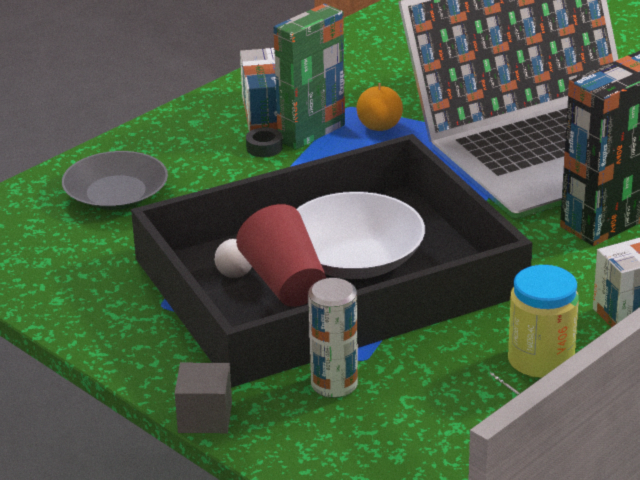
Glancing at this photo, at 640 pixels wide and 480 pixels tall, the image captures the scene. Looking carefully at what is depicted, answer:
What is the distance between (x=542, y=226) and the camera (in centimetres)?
230.1

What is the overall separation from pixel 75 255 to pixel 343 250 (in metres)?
0.343

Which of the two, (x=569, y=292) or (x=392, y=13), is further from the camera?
(x=392, y=13)

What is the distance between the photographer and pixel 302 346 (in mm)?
2047

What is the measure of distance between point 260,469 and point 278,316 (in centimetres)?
19.3

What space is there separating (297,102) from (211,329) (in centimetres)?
50.6

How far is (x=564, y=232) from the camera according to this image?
228.8cm

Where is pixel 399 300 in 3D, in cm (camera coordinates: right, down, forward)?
(9.3, 7.1, 208.0)

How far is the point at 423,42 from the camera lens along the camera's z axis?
96.59 inches

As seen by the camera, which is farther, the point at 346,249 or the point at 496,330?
the point at 346,249

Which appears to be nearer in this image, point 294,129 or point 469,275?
point 469,275

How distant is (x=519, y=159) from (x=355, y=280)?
13.91 inches

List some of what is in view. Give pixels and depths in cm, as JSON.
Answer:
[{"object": "jar", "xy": [542, 319], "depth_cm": 198.0}]

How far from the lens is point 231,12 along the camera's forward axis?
14.220 ft

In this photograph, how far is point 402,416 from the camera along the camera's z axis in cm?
198.0

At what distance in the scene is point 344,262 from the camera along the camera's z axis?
2227mm

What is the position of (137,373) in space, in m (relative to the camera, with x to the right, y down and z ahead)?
(-0.211, 0.155, 2.057)

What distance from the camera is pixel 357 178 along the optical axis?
7.675 ft
